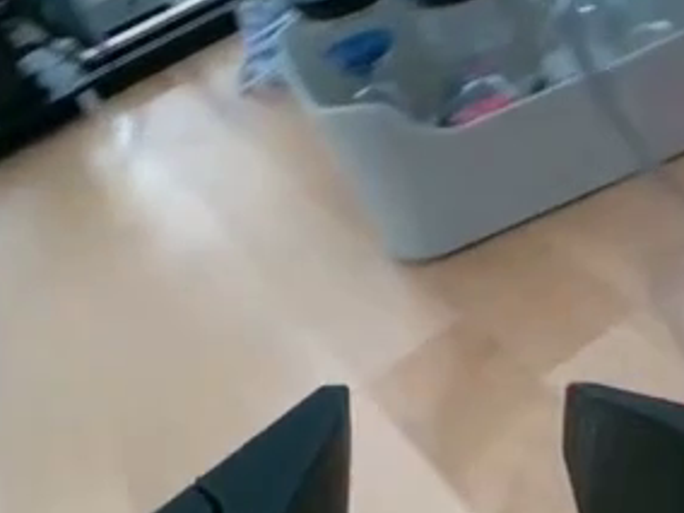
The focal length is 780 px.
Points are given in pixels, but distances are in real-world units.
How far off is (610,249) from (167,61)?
50.9 cm

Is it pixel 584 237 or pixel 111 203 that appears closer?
pixel 584 237

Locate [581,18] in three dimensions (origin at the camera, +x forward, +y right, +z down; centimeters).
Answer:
(32.4, 10.0, -9.9)

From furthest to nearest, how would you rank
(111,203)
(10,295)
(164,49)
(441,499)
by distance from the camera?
1. (164,49)
2. (111,203)
3. (10,295)
4. (441,499)

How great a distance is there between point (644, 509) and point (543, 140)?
25.0 centimetres

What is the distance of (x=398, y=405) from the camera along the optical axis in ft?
0.910

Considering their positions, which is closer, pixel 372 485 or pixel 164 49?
pixel 372 485

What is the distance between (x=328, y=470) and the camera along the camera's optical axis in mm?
84

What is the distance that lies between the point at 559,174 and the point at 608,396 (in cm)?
24.6

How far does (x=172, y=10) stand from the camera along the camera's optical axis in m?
0.759

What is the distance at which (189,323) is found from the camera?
14.50 inches

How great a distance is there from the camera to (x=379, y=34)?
0.347 metres

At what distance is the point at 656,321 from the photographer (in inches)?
10.40

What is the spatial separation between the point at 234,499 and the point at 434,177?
0.826 feet

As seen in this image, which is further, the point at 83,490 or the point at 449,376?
the point at 83,490

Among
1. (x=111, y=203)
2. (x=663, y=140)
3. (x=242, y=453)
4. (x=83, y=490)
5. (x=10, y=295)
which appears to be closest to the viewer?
(x=242, y=453)

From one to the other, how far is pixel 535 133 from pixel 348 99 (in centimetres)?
9.7

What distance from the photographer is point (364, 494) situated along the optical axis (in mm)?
251

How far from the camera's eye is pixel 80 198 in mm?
536

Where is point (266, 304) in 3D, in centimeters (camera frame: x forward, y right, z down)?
(35.8, -3.3, 2.2)

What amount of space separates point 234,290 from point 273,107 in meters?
0.203

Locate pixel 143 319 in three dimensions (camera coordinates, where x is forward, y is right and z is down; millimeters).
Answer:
(386, -95, 31)

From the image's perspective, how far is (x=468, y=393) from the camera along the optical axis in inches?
10.60
